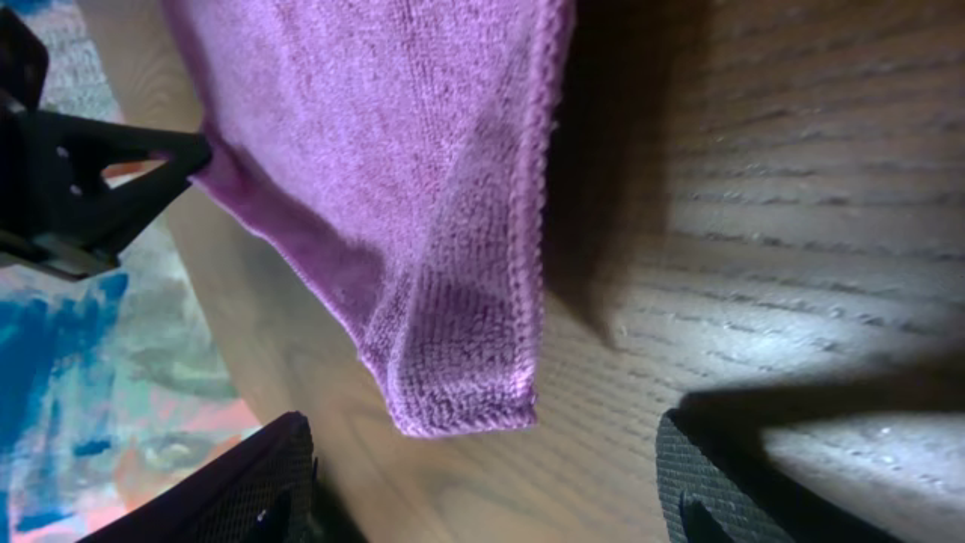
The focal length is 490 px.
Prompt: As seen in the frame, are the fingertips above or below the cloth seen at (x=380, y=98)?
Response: Below.

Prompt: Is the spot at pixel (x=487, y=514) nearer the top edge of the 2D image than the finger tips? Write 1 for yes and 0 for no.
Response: 0.

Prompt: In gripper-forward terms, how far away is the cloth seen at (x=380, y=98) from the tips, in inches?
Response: 2.5 in.

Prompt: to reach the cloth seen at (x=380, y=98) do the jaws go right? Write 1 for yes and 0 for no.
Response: 0

